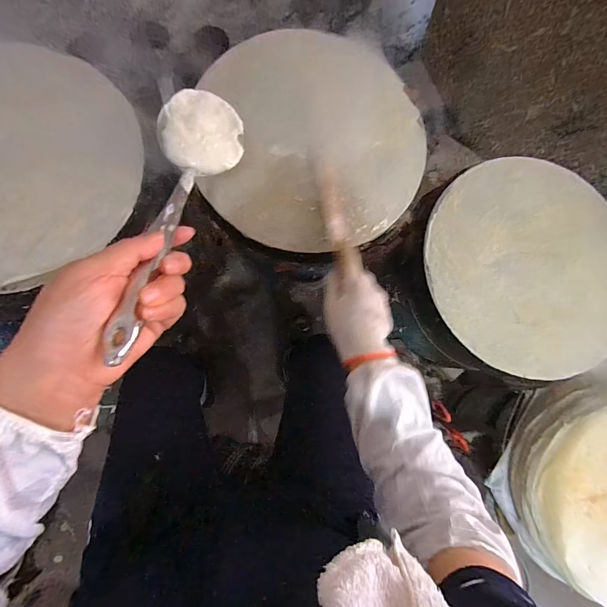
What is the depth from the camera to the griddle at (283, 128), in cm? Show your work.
Opposite edges: (196, 180), (420, 180)
True span parallel to the image plane ≈ 36.2 cm
Span in the image = 420 − 196 = 224 px
Focal length ≈ 330 px
Depth = focal length × true span / span in the image = 330 × 36.2 / 224 = 53.3 cm
